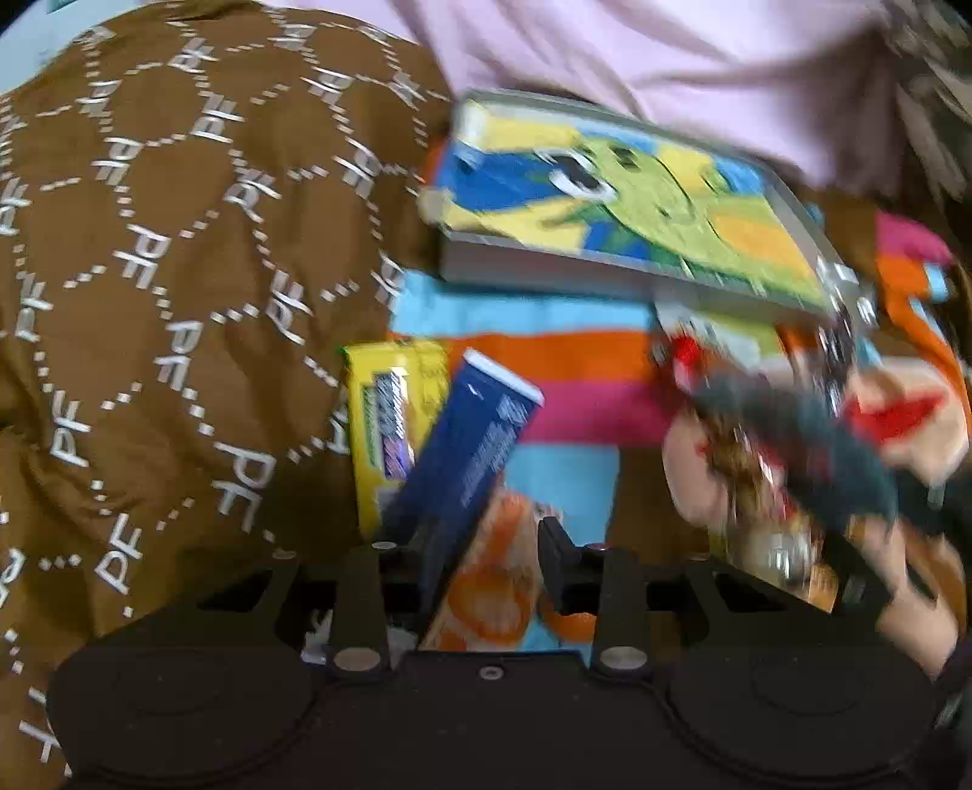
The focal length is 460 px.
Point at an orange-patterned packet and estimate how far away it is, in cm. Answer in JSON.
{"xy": [487, 607], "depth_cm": 16.4}
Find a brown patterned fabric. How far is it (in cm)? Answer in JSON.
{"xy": [211, 182], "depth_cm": 19.3}
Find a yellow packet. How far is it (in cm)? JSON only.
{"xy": [396, 382], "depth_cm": 21.6}
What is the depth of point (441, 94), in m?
0.296
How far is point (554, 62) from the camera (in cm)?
32.4
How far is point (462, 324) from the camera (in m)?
0.274
